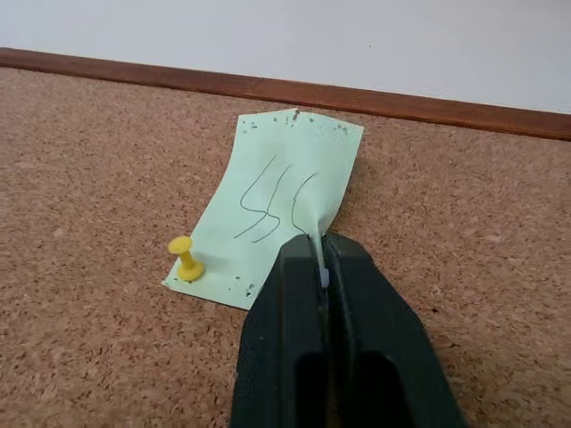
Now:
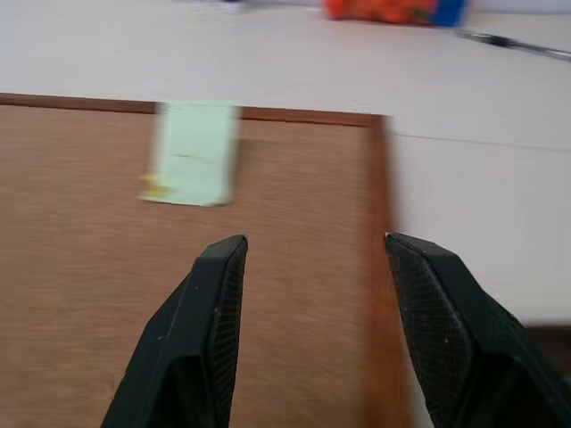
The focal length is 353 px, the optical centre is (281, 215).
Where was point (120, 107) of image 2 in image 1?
[135, 77]
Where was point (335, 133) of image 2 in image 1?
[506, 148]
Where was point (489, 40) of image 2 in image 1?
out of view
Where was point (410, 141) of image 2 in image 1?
out of view
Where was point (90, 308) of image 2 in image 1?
out of view
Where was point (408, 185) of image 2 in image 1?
out of view
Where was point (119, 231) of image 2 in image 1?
[105, 366]
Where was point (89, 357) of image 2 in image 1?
out of view
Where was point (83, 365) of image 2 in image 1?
out of view
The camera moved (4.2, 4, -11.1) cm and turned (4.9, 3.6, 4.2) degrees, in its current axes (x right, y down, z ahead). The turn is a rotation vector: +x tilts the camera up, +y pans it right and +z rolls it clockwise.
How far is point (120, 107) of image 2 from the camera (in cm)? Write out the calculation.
Match in image 1: (135, 77)
Lens distortion: small
With the camera's turn undone = (135, 77) rotated by (-4.9, -3.6, -4.2) degrees = (104, 119)
Parallax in x = 104 - 120 = -16 px
Pixels from centre = 104 - 281 = -177 px
Depth = (focal length * move right - pixels from centre * move ahead) / parallax = (353 * 4.2 - (-177) * (-11.1)) / (-16) = (1482.6 - 1964.7) / (-16) = -482.1 / (-16) = 30.1 cm
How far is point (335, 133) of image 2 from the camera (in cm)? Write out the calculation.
Match in image 1: (506, 148)
Lens distortion: small
With the camera's turn undone = (506, 148) rotated by (-4.9, -3.6, -4.2) degrees = (469, 166)
Parallax in x = 469 - 335 = 134 px
Pixels from centre = 469 - 281 = 188 px
Depth = (focal length * move right - pixels from centre * move ahead) / parallax = (353 * 4.2 - 188 * (-11.1)) / 134 = (1482.6 - (-2086.8)) / 134 = 3569.4 / 134 = 26.6 cm
